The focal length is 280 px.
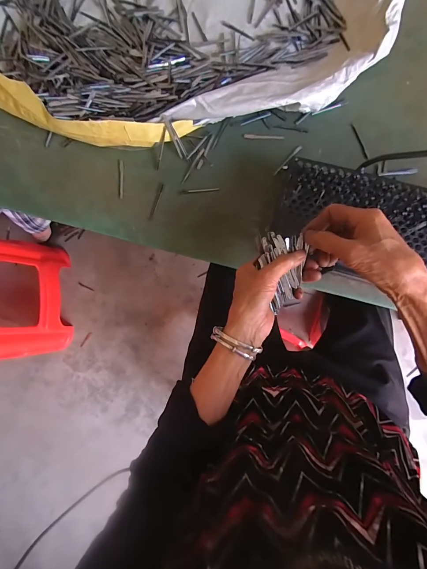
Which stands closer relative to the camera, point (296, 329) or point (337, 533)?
point (337, 533)

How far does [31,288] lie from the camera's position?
3.555 ft

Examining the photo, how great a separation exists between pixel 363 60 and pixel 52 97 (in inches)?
19.21

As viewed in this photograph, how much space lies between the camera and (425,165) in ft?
1.549

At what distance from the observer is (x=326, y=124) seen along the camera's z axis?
47.6cm

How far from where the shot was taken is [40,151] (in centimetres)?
48.0

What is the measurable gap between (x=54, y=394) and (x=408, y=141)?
4.218 ft

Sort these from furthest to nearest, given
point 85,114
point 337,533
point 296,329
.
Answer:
1. point 296,329
2. point 85,114
3. point 337,533

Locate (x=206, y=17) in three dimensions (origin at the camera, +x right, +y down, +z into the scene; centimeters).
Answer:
(-1.3, -47.5, 49.3)

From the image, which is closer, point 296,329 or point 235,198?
point 235,198

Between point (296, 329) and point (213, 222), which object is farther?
point (296, 329)

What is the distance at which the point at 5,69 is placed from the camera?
18.64 inches

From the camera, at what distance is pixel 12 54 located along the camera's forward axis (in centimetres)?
47.6

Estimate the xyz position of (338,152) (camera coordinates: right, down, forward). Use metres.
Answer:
(0.212, -0.223, 0.468)

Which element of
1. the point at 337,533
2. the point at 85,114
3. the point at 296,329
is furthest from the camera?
the point at 296,329

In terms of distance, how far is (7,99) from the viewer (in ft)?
1.497

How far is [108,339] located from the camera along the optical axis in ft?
3.511

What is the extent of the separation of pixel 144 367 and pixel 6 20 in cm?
97.2

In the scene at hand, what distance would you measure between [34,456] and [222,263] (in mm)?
1107

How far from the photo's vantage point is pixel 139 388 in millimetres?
1051

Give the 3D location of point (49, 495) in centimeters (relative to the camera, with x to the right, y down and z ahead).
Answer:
(-60.4, 77.4, 101.8)

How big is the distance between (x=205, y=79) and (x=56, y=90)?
0.245 meters

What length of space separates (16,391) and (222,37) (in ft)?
4.155
